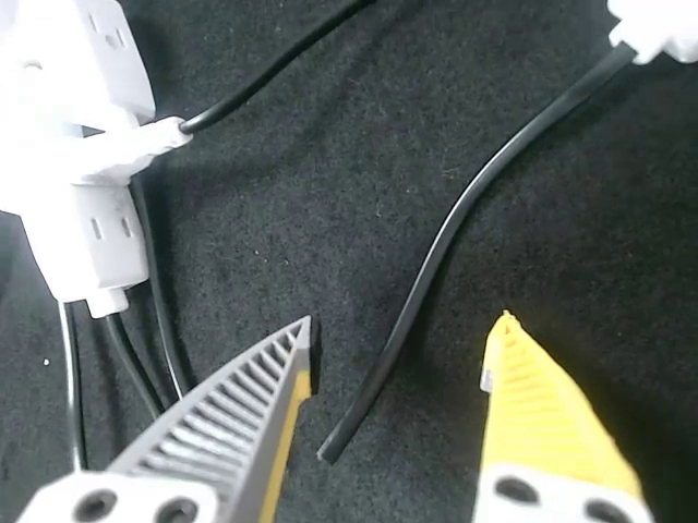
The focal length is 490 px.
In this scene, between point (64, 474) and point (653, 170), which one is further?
point (64, 474)

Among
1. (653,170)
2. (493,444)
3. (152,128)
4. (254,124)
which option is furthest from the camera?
(254,124)

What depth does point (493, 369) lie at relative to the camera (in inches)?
4.32

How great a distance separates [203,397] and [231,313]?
2.56 inches

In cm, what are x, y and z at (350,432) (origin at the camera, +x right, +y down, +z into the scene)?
(0.4, 5.0, 14.0)

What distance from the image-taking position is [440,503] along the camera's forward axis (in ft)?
0.435

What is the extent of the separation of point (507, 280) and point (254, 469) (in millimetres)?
83

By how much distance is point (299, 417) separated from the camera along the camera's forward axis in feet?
0.488

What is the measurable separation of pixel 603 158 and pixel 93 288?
148mm

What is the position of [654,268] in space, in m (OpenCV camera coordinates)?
(0.078, 0.003, 0.122)

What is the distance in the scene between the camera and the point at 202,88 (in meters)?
0.174

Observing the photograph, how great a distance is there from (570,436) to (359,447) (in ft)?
0.229

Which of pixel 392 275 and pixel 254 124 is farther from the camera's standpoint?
pixel 254 124

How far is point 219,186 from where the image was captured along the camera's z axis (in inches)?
6.58

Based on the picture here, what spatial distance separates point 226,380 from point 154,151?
0.080 meters

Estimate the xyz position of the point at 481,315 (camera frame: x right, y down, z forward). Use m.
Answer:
(0.039, 0.016, 0.135)

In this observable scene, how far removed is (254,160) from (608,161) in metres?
0.104

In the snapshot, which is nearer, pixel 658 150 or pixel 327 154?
pixel 658 150

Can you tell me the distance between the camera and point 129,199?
0.551ft

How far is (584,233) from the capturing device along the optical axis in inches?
5.06

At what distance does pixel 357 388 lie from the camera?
143 mm

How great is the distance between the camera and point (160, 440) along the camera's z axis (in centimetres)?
8.6

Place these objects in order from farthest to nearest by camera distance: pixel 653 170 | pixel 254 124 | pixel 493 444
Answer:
pixel 254 124
pixel 653 170
pixel 493 444
